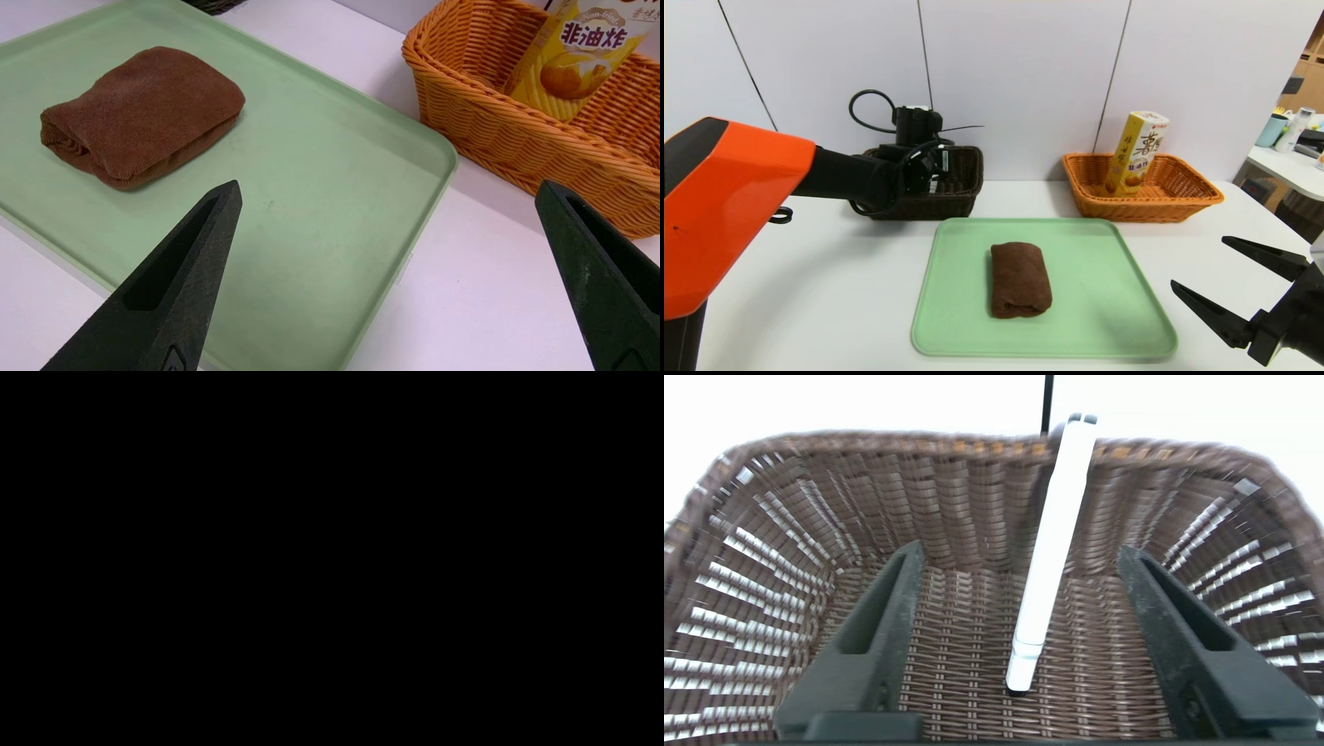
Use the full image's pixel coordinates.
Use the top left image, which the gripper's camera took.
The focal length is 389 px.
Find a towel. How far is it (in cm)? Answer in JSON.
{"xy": [142, 114], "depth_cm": 25.5}
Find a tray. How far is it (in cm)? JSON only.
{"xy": [327, 189], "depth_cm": 31.2}
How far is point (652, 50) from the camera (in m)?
0.38
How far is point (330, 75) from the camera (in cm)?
41.0
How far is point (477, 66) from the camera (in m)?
0.44
